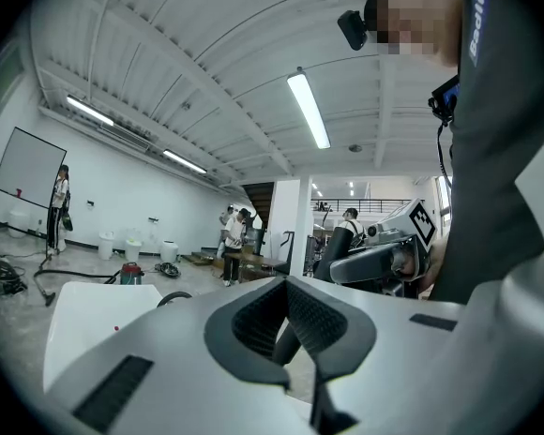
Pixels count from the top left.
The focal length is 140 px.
point (219, 262) distance from viewpoint = 4.02 m
distance camera to point (176, 146) = 3.02 m
point (231, 250)–point (176, 146) distance = 2.97 m
point (329, 175) range from camera = 2.96 m
point (231, 250) depth from viewpoint = 3.31 m
camera-to-point (213, 241) distance = 5.43 m
